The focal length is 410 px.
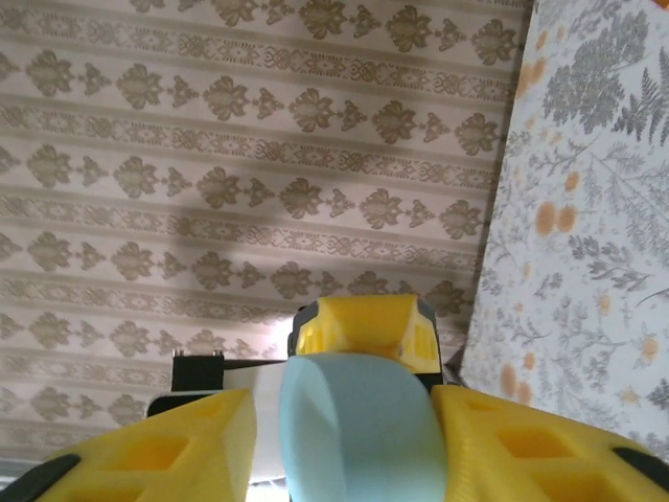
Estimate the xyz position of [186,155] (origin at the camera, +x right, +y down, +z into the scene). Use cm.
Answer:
(-24.5, -15.4, 65.9)

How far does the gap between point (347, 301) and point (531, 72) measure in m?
0.542

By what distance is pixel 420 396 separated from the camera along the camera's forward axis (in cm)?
8.3

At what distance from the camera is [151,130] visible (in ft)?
2.130

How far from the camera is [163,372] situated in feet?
2.393

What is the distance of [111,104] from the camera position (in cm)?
63.9

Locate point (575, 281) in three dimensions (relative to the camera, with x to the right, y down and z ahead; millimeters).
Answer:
(234, 31, 398)

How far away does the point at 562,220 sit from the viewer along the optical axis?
1.411ft

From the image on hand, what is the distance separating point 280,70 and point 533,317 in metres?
0.508

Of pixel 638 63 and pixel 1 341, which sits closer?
pixel 638 63

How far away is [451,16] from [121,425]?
0.904 metres

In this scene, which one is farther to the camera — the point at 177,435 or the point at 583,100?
the point at 583,100

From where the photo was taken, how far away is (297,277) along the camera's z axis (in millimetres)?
704

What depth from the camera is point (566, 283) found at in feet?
1.355

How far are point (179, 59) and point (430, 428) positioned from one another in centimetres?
69.6

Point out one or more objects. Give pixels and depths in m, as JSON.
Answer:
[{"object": "case", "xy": [355, 429], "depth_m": 0.077}]

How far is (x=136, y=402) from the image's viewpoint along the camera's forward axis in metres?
0.739

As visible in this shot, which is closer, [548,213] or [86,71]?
[548,213]
